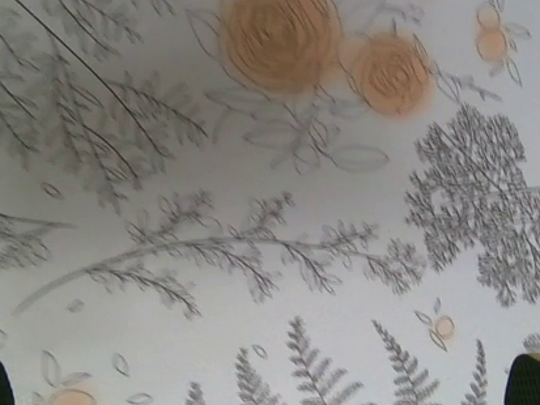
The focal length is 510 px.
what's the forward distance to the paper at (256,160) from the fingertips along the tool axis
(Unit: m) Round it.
about 0.08 m
